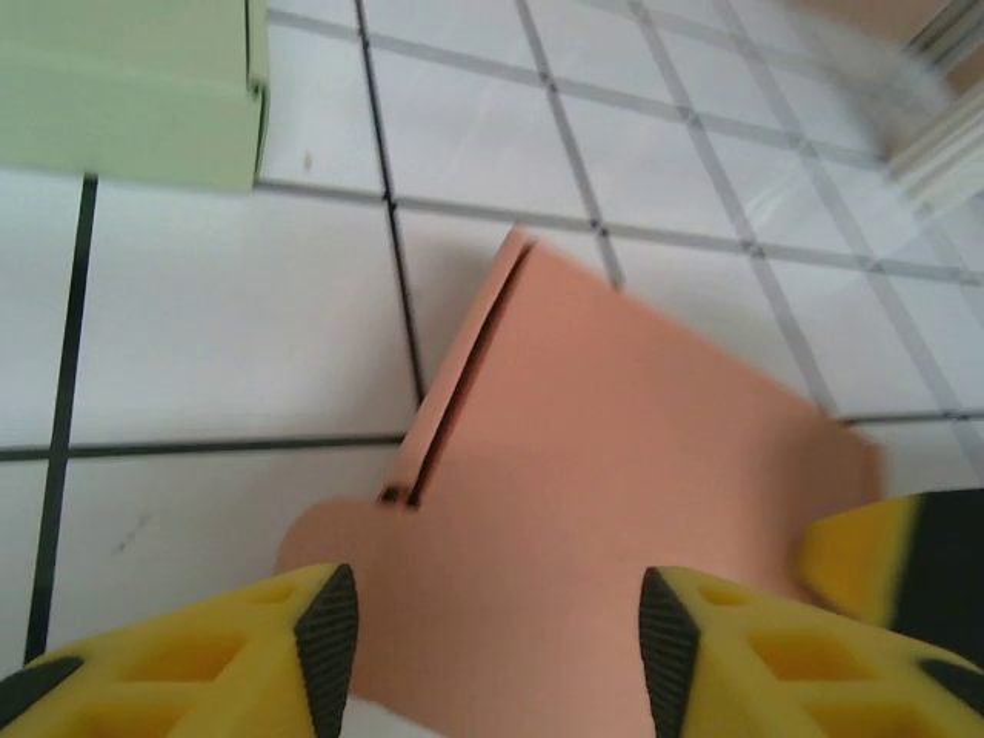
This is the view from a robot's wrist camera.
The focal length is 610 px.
Question: quick one: wrist camera frame, up or down for the fingers to point at the pale-green cardboard box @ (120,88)
Answer in a sentence.
Answer: In the wrist camera image, pointing straight at the pale-green cardboard box requires the gripper to move up.

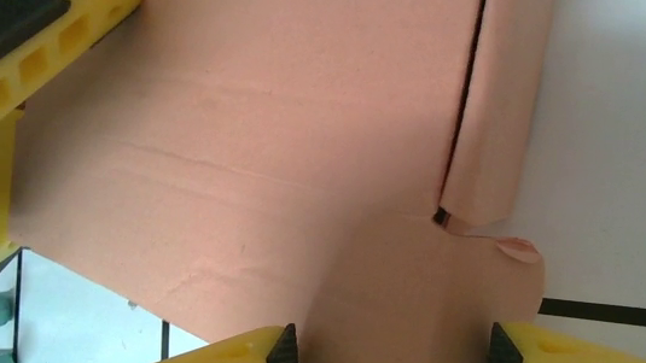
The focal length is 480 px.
Question: quick one: wrist camera frame, up or down for the fingers to point at the paper box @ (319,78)
Answer in a sentence.
Answer: In the wrist camera image, pointing straight at the paper box requires the gripper to move up.

